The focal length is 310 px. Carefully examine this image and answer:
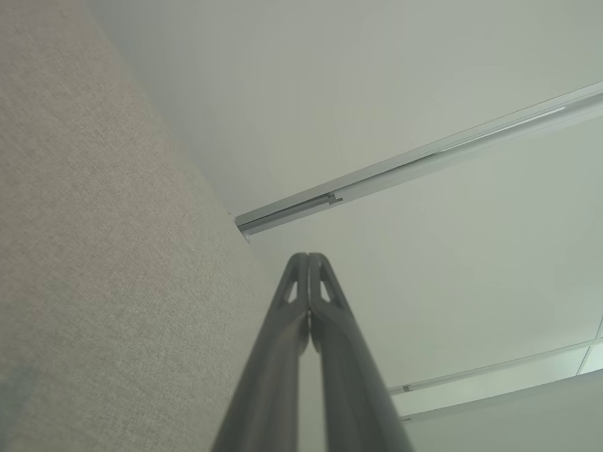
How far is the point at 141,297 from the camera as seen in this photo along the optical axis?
0.208m

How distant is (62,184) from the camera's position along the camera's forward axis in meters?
0.184

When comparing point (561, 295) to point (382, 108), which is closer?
point (382, 108)

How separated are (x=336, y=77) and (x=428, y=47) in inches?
7.14

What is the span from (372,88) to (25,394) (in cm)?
64.6

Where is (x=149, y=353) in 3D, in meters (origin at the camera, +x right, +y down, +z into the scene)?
(-0.098, 0.083, 0.197)

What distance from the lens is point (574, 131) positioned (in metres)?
0.666

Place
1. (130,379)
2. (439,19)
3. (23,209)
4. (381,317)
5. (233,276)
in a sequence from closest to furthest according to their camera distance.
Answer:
1. (23,209)
2. (130,379)
3. (233,276)
4. (439,19)
5. (381,317)

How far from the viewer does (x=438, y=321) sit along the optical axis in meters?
1.016

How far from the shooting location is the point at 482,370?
1205 mm

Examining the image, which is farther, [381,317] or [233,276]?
[381,317]

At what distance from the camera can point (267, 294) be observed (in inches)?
17.21

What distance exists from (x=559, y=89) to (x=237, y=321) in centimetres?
78.5

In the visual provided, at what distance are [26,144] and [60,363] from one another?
120 millimetres

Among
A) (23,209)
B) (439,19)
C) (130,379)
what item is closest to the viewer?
(23,209)

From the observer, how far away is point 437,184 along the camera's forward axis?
743 millimetres

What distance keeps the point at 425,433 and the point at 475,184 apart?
0.966 m

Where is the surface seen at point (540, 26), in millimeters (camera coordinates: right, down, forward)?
(448, -376, 558)

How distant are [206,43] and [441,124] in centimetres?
49.0

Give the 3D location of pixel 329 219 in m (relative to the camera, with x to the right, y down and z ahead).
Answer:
(0.070, -0.016, 0.780)

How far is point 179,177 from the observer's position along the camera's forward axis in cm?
33.0

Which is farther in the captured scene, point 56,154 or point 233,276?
point 233,276

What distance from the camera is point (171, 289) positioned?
24.0 centimetres
